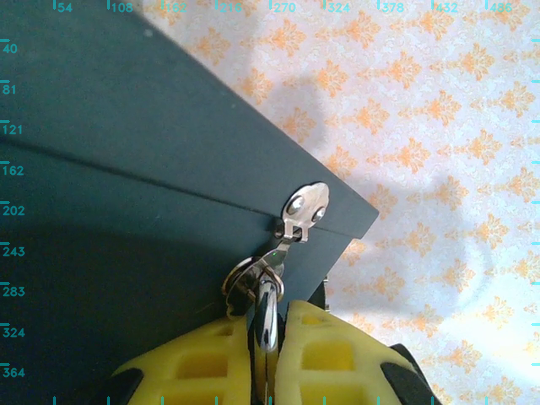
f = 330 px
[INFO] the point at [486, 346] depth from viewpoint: 569mm.
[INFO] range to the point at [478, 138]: 551mm.
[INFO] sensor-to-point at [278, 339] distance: 73mm.
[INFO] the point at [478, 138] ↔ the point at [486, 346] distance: 359mm.
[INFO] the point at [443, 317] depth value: 566mm.
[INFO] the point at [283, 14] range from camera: 538mm.
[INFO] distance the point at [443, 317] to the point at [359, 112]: 378mm.
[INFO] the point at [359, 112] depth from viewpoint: 548mm.
